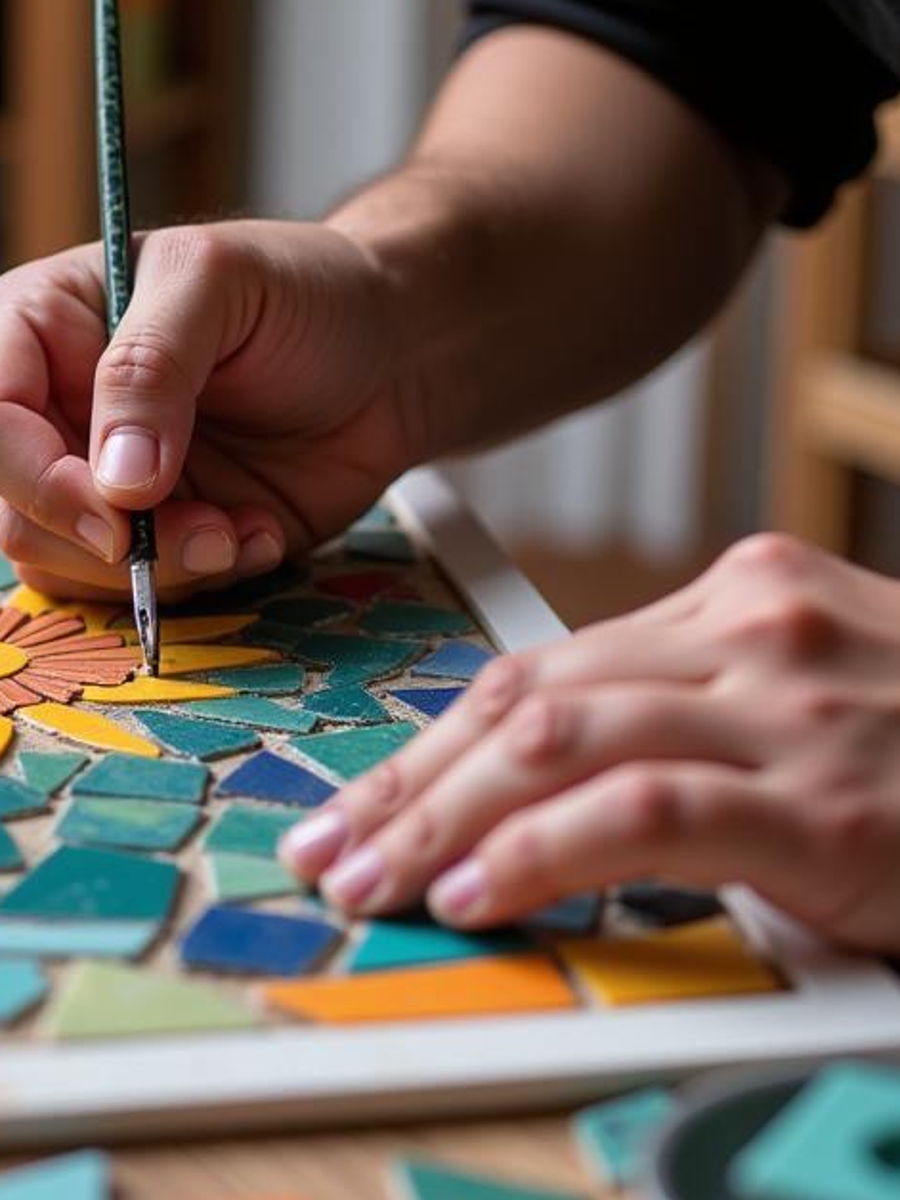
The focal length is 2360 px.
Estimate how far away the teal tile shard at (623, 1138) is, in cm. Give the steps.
Edge pixels: (574, 1117), (668, 1117)
Physical size ≈ 2.0 cm
Size in pixels = 668 - 574 = 94 px
Depth = focal length * physical size / size in pixels = 2360 * 2.0 / 94 = 50.2 cm
